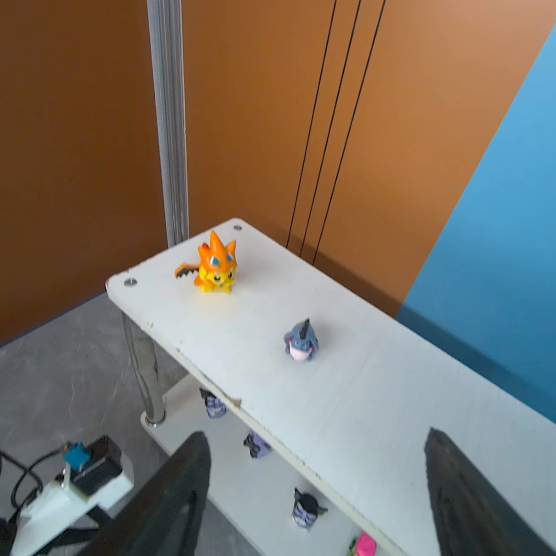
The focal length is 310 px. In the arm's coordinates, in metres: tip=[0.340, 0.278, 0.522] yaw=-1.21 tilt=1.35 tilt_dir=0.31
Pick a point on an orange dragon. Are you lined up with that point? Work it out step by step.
Orange dragon: pixel (215, 264)
Going straight down, the gripper lands: below the picture
Error right in the picture ~ -0.075 m
Error up in the picture ~ 0.199 m
Picture right, in the arm's axes = (cos(yaw), sin(yaw)) = (cos(-1.21), sin(-1.21)) = (0.353, -0.936)
Picture up, in the arm's axes = (-sin(yaw), cos(yaw)) = (0.936, 0.353)
Move = error right * picture right + error up * picture up = -0.075 * (0.353, -0.936) + 0.199 * (0.936, 0.353) = (0.160, 0.140) m
Target = tip + move = (0.340, 0.278) + (0.160, 0.140) = (0.500, 0.418) m
Length of the move = sqrt(0.160**2 + 0.140**2) = 0.213 m
Lined up (within 0.02 m)? 0.213 >= 0.02, so no
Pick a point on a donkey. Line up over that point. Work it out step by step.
Donkey: pixel (300, 341)
Going straight down, the gripper lands: below the picture
Error right in the picture ~ 0.017 m
Error up in the picture ~ 0.142 m
Picture right, in the arm's axes = (cos(yaw), sin(yaw)) = (cos(-1.21), sin(-1.21)) = (0.353, -0.936)
Picture up, in the arm's axes = (-sin(yaw), cos(yaw)) = (0.936, 0.353)
Move = error right * picture right + error up * picture up = 0.017 * (0.353, -0.936) + 0.142 * (0.936, 0.353) = (0.139, 0.034) m
Target = tip + move = (0.340, 0.278) + (0.139, 0.034) = (0.479, 0.312) m
Length of the move = sqrt(0.139**2 + 0.034**2) = 0.143 m
Lined up to begin with (within 0.02 m)? 0.143 >= 0.02, so no
